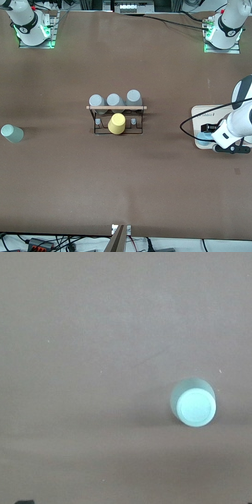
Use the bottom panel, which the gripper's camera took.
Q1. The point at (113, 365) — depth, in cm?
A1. About 59.6 cm.

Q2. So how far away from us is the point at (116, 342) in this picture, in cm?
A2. About 59.3 cm.

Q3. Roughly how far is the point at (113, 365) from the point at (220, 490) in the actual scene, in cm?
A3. About 27.8 cm.

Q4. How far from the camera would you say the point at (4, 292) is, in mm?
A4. About 610 mm.

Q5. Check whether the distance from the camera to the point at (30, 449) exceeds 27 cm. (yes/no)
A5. Yes.

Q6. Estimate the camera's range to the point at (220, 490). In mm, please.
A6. About 587 mm.

